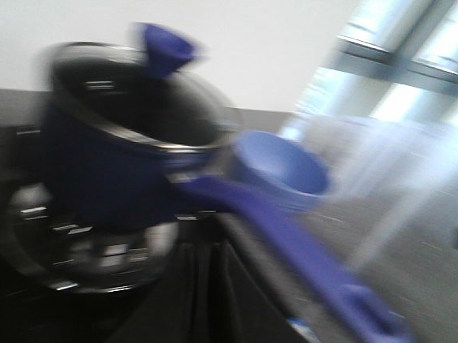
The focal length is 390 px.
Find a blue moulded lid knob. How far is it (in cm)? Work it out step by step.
Pixel: (169, 51)
Edges: (146, 52), (193, 48)
Size in pixels = sqrt((193 - 146)**2 + (52 - 48)**2) = 47 px
Physical size ~ 3.9 cm
Distance = focal length * physical size / size in pixels = 390 * 3.9 / 47 = 32.4 cm
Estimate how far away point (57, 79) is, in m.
0.282
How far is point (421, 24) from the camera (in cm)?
148.8
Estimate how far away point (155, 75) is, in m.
0.319
